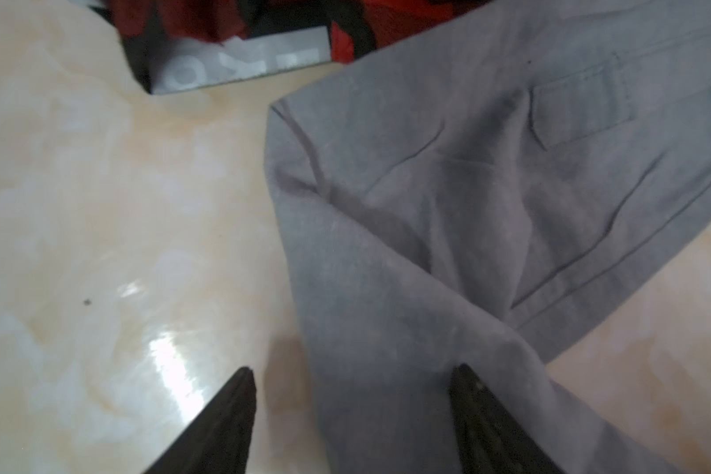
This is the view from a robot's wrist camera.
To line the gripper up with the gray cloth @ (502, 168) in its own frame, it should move 5.8 cm right and 5.2 cm up.
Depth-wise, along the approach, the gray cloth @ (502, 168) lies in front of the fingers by 4.5 cm.
